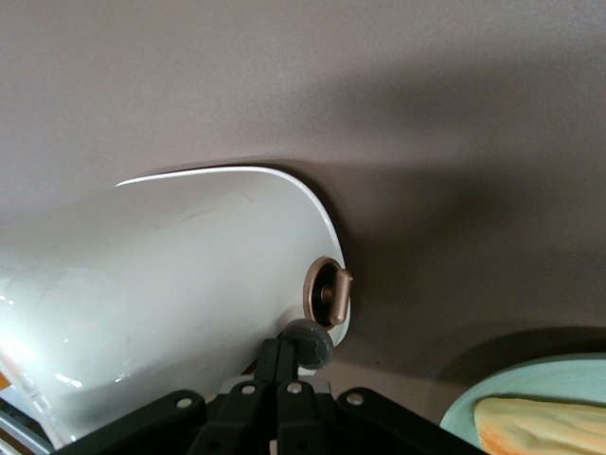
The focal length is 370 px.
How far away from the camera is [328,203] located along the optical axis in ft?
0.733

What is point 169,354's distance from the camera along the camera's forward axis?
12.4 centimetres

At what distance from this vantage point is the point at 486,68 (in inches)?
6.14

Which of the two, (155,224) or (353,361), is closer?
(155,224)

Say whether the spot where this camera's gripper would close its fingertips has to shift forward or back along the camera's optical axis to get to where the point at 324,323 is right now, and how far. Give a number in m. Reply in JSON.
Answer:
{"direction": "forward", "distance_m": 0.035}

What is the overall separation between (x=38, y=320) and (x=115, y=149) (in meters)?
0.239

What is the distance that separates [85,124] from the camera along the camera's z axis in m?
0.323

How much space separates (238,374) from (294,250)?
6.3cm

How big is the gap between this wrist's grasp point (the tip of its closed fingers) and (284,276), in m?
0.035

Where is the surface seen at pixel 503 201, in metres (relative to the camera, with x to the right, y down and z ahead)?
(0.093, -0.013, 0.173)

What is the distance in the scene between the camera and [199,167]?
268 mm

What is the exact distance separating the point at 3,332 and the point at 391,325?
195 mm

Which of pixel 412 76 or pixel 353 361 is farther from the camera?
pixel 353 361

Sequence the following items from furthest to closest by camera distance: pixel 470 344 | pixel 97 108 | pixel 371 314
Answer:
pixel 97 108 > pixel 371 314 > pixel 470 344

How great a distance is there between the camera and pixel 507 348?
200 mm

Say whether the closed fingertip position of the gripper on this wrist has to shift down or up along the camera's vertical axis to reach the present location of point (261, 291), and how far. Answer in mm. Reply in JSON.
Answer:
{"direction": "up", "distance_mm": 26}

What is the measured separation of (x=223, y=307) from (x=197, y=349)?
1.8 centimetres

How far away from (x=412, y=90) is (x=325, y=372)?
0.700 feet

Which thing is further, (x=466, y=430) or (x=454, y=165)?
(x=466, y=430)

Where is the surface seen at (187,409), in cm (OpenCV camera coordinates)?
(-3.3, 5.1, 10.1)

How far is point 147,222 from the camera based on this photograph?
152 millimetres

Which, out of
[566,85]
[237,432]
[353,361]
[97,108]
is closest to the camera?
[237,432]

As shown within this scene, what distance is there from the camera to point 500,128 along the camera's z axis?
16.2 cm

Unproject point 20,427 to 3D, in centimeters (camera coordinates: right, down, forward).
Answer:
(-15.6, 10.8, 19.7)

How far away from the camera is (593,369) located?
0.559 ft

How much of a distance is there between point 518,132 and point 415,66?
55mm

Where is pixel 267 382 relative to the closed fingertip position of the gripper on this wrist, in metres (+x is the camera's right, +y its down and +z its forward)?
(-0.003, -0.002, -0.035)
